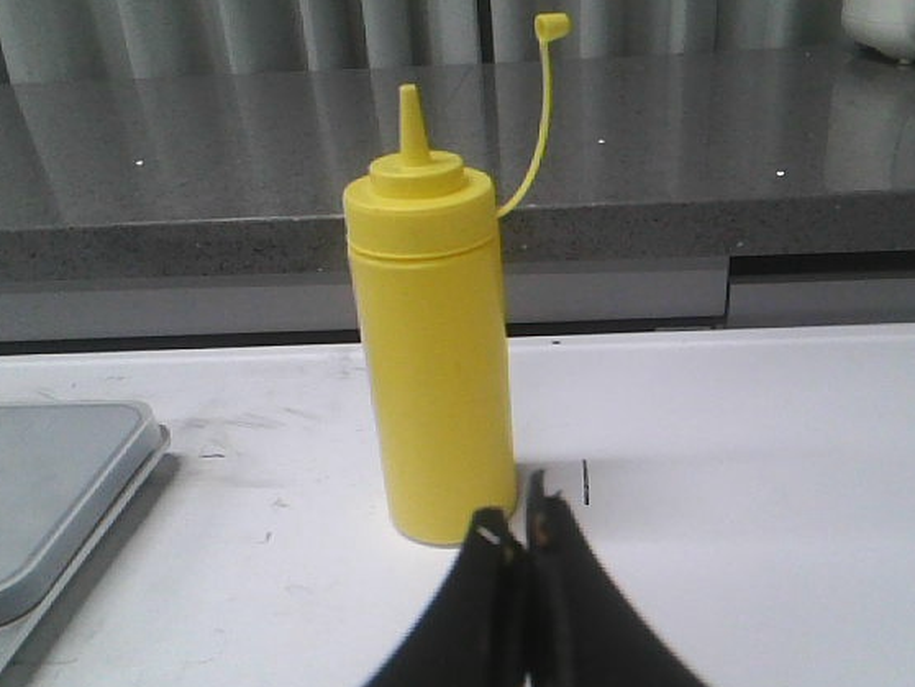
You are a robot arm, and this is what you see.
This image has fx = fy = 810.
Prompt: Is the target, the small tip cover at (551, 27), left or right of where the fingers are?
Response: right

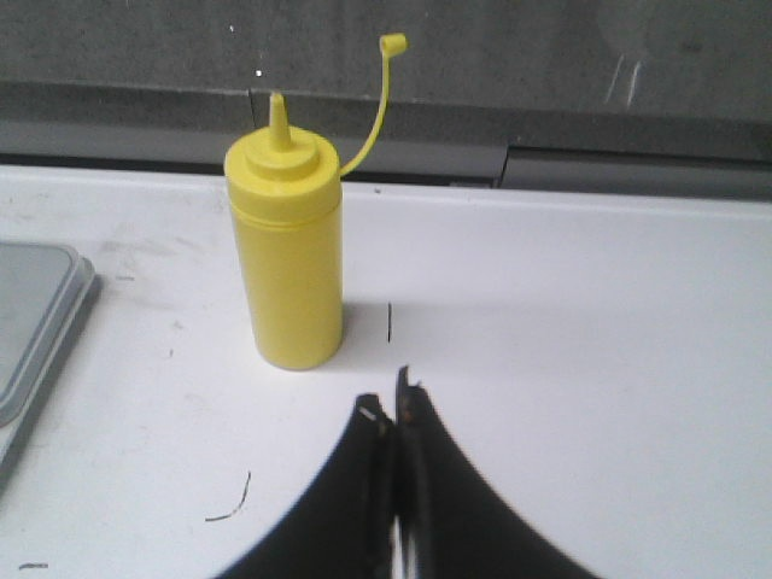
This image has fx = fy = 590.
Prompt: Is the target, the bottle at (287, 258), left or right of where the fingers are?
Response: left

